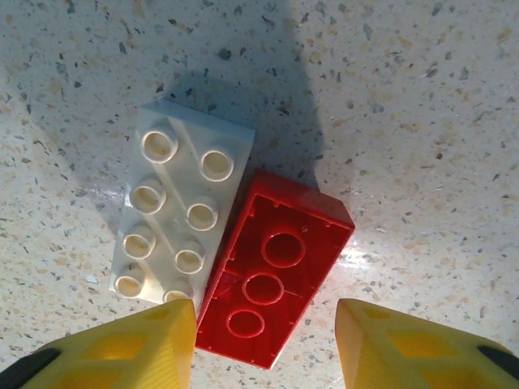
<question>To keep the white brick located at (180,219) from colliding with the red brick located at (272,275), which sideways direction in the image should it not be moved, right or left?</question>
<answer>Right</answer>
<question>If a scanner read the photo column by column starting from the right, which would it reach first: the red brick located at (272,275) or the white brick located at (180,219)?</question>
<answer>The red brick</answer>
